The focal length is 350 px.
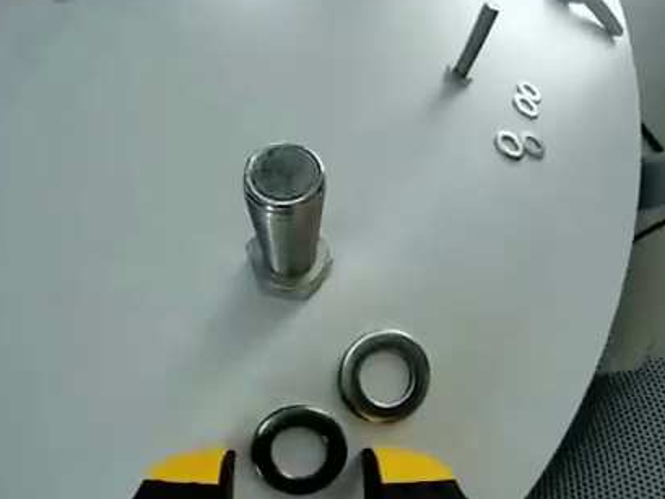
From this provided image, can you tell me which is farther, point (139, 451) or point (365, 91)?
point (365, 91)

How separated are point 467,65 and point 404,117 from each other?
0.192 ft

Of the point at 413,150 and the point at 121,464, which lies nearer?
the point at 121,464

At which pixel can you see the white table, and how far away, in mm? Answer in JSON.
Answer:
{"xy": [43, 163], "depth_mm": 143}

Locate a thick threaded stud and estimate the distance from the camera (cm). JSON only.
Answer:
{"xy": [286, 220], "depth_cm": 7.9}

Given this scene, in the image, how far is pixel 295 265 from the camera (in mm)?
111

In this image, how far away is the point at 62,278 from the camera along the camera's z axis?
0.404ft

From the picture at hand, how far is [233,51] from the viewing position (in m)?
0.18

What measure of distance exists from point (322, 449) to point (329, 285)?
6.4cm

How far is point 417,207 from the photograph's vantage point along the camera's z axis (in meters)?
0.15

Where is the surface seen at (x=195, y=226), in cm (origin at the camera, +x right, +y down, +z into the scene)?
(-5.7, -1.1, 13.7)

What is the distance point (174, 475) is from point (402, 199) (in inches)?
5.39

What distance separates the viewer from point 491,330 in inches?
5.29

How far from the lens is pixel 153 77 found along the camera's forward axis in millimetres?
168

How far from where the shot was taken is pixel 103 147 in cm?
14.9

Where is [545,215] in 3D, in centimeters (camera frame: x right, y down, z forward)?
(11.4, -2.2, 15.9)

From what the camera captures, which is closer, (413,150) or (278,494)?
(278,494)

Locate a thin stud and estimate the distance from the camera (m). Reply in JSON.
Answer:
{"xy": [470, 41], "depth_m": 0.154}

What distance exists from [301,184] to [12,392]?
16.9 centimetres

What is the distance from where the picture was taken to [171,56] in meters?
0.18

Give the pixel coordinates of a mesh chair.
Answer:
[660,472]
